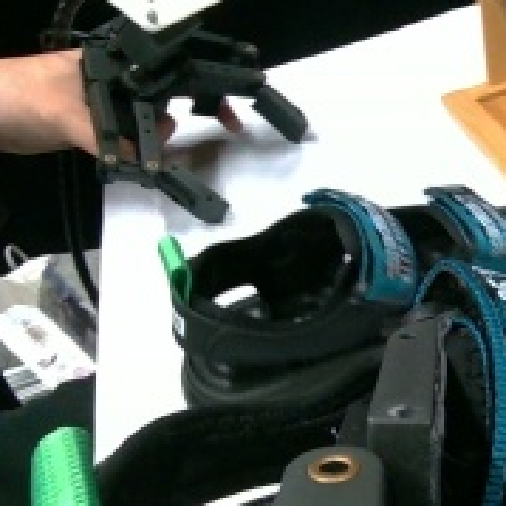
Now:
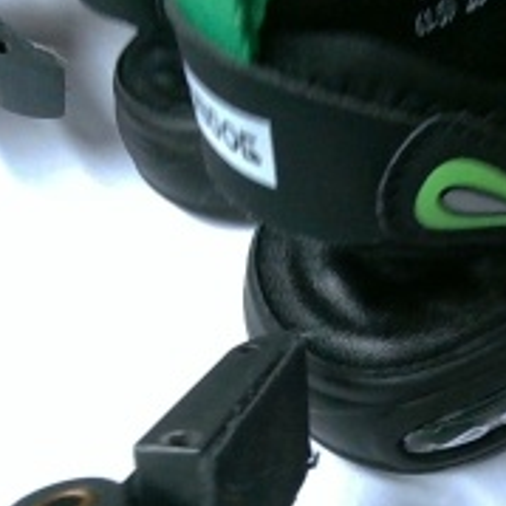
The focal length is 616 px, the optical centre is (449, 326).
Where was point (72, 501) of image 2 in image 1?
on the gripper
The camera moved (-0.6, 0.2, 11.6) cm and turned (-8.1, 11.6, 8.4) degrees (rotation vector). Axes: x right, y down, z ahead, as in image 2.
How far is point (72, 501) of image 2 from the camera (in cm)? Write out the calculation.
Match in image 1: it moves with the camera, so can't triangulate
Depth by eye ≈ 6.2 cm
